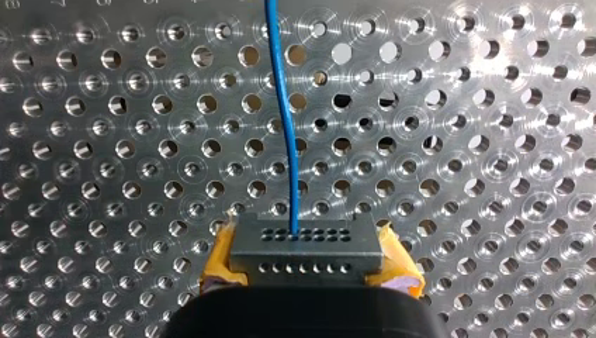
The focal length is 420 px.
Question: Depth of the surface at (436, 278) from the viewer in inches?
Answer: 8.3

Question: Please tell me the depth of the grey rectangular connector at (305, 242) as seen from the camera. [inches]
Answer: 4.5

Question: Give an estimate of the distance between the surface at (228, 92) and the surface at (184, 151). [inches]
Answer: 1.4

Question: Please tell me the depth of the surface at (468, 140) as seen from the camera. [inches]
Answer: 7.4

